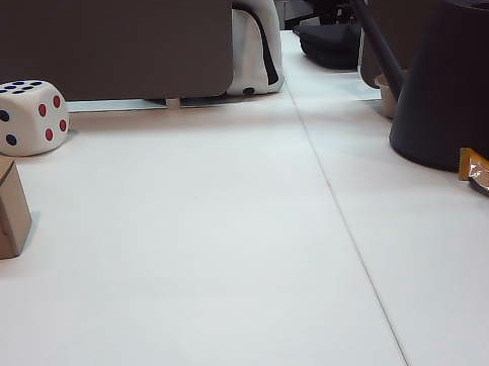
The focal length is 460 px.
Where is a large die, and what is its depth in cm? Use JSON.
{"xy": [23, 112], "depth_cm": 57.8}
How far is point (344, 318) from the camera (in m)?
0.325
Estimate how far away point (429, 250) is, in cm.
39.3
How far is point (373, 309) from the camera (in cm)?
33.1
